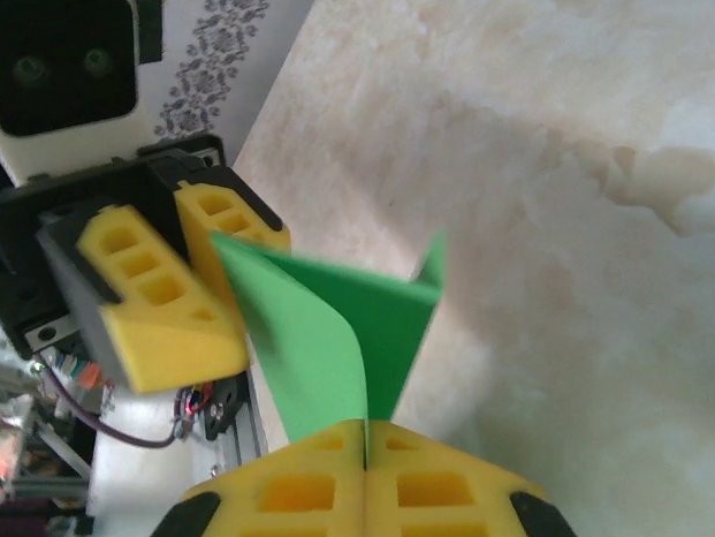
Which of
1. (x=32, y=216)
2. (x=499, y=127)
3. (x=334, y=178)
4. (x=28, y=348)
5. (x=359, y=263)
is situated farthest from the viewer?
(x=334, y=178)

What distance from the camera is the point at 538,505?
0.060 metres

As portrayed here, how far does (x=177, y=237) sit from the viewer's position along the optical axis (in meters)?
0.169

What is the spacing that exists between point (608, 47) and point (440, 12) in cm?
15.3

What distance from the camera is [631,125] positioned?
0.174 meters

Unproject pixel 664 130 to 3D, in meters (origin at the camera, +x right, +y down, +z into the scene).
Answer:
(0.112, -0.050, 0.162)

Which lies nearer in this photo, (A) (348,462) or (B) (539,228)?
(A) (348,462)

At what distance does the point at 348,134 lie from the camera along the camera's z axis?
371 millimetres

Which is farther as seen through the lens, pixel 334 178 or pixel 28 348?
pixel 334 178

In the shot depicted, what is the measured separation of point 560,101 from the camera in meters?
0.205

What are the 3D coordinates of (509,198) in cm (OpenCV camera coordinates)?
(7.2, -3.3, 21.3)

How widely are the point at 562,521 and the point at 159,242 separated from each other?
0.128m

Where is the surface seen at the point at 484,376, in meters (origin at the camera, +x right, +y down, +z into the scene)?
(0.055, 0.047, 0.195)

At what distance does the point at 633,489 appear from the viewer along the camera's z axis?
13.8 cm

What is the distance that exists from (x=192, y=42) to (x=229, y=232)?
53.0cm

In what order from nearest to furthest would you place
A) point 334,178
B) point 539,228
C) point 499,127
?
1. point 539,228
2. point 499,127
3. point 334,178

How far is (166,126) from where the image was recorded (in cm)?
62.4

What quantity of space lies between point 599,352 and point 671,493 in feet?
0.154

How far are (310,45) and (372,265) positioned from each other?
345mm

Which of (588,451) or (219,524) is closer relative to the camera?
(219,524)

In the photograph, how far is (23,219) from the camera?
0.144 metres

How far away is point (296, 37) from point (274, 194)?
0.904ft

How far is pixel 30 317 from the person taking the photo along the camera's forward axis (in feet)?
0.524
